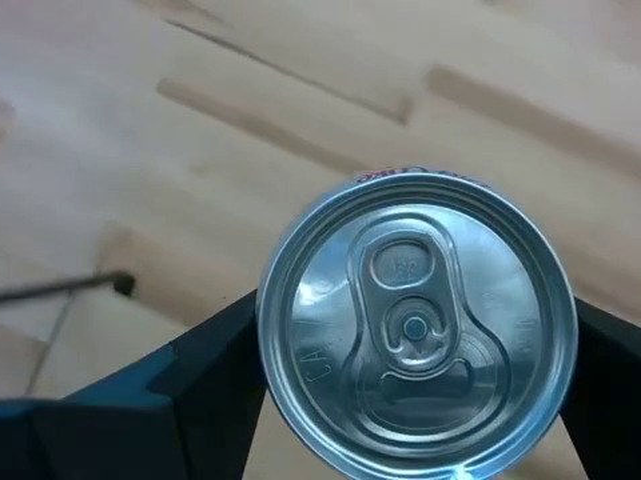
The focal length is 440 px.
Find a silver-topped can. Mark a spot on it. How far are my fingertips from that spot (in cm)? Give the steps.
Where the fingertips would meet: pixel (412, 314), depth ~ 10.9 cm
Silver-topped can: pixel (418, 318), depth ~ 8.4 cm
Ahead = object depth - fingertip depth = 8.4 - 10.9 = -2.5 cm
Right of the fingertips ~ -0.1 cm
Down from the fingertips ~ -0.3 cm
Straight-line distance = sqrt(ahead**2 + right**2 + down**2) = sqrt((-2.5)**2 + (-0.1)**2 + (-0.3)**2) = 2.5 cm
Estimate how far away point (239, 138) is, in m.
0.281
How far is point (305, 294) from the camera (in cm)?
8.4
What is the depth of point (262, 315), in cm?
8.2
